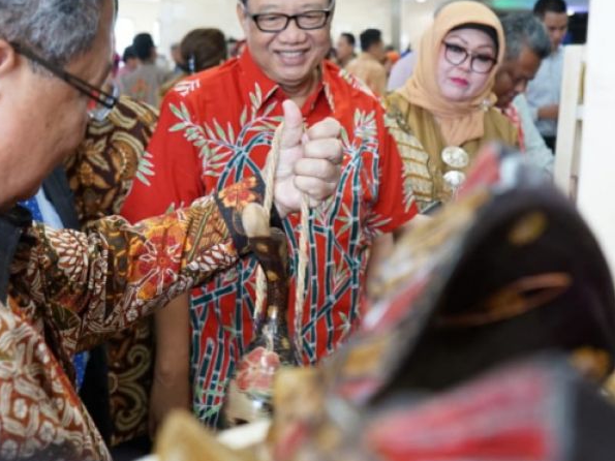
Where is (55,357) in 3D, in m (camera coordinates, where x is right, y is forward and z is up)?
(-0.33, 1.14, -0.17)

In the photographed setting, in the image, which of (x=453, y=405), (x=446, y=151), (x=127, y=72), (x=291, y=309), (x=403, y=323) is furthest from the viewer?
(x=127, y=72)

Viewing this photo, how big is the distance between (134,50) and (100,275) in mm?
7444

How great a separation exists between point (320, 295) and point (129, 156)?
648 millimetres

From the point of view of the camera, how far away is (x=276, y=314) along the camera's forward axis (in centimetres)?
136

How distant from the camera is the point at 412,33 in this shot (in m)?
29.8

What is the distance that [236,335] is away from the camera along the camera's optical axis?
2.18 m

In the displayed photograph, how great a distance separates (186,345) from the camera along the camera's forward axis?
2.19m

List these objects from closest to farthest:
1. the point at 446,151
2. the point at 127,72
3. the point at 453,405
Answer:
the point at 453,405 < the point at 446,151 < the point at 127,72

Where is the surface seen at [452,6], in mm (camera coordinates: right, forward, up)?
(524, 3052, 810)

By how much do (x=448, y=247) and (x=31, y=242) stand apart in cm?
85

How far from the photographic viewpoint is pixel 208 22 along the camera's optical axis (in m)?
14.5

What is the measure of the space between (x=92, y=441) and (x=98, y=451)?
0.06ft

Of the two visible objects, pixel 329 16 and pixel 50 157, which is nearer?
pixel 50 157

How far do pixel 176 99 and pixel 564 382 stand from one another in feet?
6.41

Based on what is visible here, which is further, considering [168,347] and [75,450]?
[168,347]

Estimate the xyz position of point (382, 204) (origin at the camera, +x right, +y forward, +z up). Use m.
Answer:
(0.21, 2.32, 0.07)

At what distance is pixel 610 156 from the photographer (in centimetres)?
85

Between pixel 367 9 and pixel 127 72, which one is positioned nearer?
pixel 127 72

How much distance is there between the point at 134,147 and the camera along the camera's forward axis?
234 centimetres

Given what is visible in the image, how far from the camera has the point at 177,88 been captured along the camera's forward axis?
225cm

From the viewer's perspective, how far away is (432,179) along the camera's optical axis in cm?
280

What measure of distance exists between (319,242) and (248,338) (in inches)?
11.9
